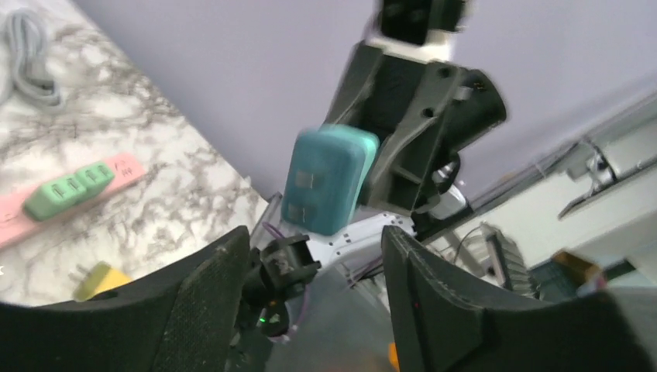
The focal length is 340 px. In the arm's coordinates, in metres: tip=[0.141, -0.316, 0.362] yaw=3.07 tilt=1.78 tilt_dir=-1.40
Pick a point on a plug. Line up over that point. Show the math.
Plug: pixel (326, 180)
Spot straight below the gripper: below the picture
Offset right in the picture ≈ -0.019 m
Offset up in the picture ≈ -0.005 m (as if seen from straight overhead; perspective puts the point's pixel above the landing spot)
Picture right, in the arm's axes = (cos(yaw), sin(yaw)) = (cos(3.07), sin(3.07)) = (-0.997, 0.072)
Picture up, in the arm's axes = (-sin(yaw), cos(yaw)) = (-0.072, -0.997)
Move = offset right * picture right + offset up * picture up = -0.019 * (-0.997, 0.072) + (-0.005) * (-0.072, -0.997) = (0.019, 0.004) m
Target = tip + move = (0.141, -0.316) + (0.019, 0.004) = (0.160, -0.312) m
Length of the move = sqrt(0.019^2 + 0.004^2) = 0.019 m
Already lined up (within 0.02 m)? 0.019 < 0.02, so yes
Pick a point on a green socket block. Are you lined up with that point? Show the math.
Green socket block: pixel (77, 187)
Spot straight below the gripper: below the picture
Offset right in the picture ≈ -0.107 m
Offset up in the picture ≈ 0.197 m
Picture right, in the arm's axes = (cos(yaw), sin(yaw)) = (cos(3.07), sin(3.07)) = (-0.997, 0.072)
Picture up, in the arm's axes = (-sin(yaw), cos(yaw)) = (-0.072, -0.997)
Move = offset right * picture right + offset up * picture up = -0.107 * (-0.997, 0.072) + 0.197 * (-0.072, -0.997) = (0.092, -0.204) m
Target = tip + move = (0.141, -0.316) + (0.092, -0.204) = (0.233, -0.520) m
Length of the move = sqrt(0.092^2 + (-0.204)^2) = 0.224 m
Lined up (within 0.02 m)? 0.224 >= 0.02, so no
